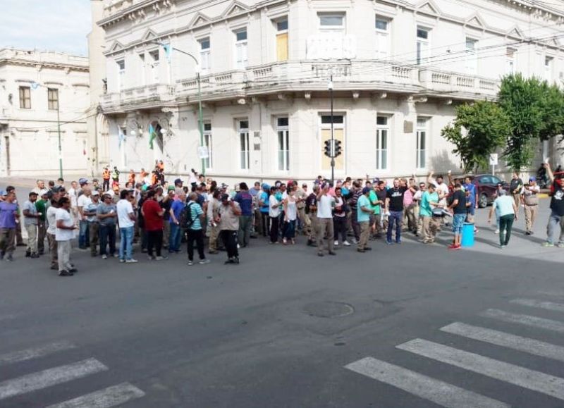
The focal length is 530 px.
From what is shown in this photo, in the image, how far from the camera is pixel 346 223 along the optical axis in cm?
1555

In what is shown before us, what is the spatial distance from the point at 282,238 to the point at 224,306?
748 centimetres

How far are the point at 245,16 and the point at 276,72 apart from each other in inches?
189

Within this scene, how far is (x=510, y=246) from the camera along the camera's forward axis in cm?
1454

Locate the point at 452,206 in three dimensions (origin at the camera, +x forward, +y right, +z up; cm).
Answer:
(1448, 468, -6)

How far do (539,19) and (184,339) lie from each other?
37.0 meters

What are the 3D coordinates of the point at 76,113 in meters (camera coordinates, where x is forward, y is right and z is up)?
(58.69, -22.81, 10.02)

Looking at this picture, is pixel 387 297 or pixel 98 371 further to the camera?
pixel 387 297

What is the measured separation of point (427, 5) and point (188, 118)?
14675mm

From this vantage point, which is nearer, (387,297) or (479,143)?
(387,297)

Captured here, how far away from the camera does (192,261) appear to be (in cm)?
1288

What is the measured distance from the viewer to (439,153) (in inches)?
1168

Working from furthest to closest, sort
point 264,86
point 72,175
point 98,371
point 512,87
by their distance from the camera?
point 72,175, point 512,87, point 264,86, point 98,371

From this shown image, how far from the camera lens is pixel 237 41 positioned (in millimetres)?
28609

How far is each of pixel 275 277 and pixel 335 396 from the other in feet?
18.7

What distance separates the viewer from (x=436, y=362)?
20.7ft

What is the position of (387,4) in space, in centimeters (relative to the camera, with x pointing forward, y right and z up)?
(2562, 511, 967)

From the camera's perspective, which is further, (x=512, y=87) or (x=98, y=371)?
(x=512, y=87)

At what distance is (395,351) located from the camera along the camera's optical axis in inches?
265

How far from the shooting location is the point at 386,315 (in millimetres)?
8320

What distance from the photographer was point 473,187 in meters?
17.6

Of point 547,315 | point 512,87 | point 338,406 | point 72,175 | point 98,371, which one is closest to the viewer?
point 338,406

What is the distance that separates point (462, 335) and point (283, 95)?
62.0ft
